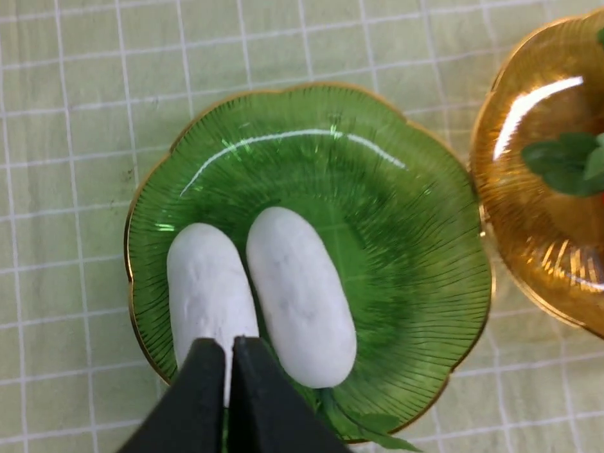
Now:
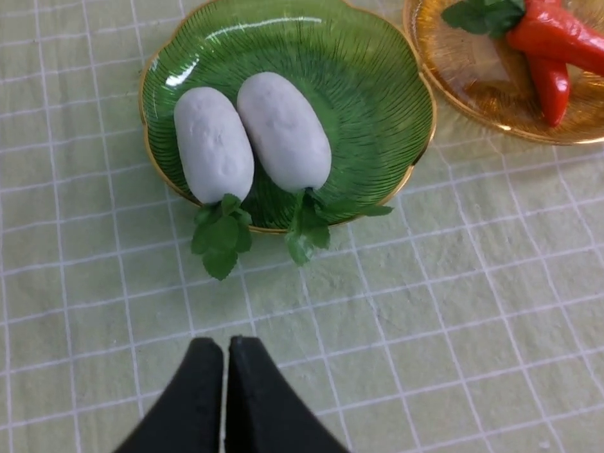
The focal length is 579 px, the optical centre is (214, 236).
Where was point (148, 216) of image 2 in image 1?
[130, 379]
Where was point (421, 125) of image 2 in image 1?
[472, 308]
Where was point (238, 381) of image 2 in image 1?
on the gripper
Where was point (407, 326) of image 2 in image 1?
out of view
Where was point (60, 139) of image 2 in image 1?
[27, 263]
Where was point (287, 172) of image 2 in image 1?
[300, 374]
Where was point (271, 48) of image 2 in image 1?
[297, 160]
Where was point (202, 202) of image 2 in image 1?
hidden
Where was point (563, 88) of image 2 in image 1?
out of view
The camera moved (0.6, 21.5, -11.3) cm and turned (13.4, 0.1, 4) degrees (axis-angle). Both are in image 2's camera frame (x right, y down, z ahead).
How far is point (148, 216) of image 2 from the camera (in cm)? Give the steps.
Match in image 1: (130, 379)
Lens distortion: small
Corrected for the turn = (130, 379) rotated by (-13.4, -0.1, -4) degrees = (137, 541)
Shift in y = 541 − 216 = 325 px
Pixels from centre = 541 − 236 = 305 px
Depth = (focal length × move down − pixels from centre × move ahead) ÷ shift = (579 × 21.5 − 305 × (-11.3)) ÷ 325 = (12448.5 − (-3446.5)) ÷ 325 = 15895 ÷ 325 = 48.9 cm
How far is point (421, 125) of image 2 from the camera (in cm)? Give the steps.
Match in image 1: (472, 308)
Lens distortion: small
Corrected for the turn = (472, 308) rotated by (-13.4, -0.1, -4) degrees = (495, 432)
Shift in y = 432 − 125 = 307 px
Pixels from centre = 432 − 236 = 196 px
Depth = (focal length × move down − pixels from centre × move ahead) ÷ shift = (579 × 21.5 − 196 × (-11.3)) ÷ 307 = (12448.5 − (-2214.8)) ÷ 307 = 14663.3 ÷ 307 = 47.8 cm
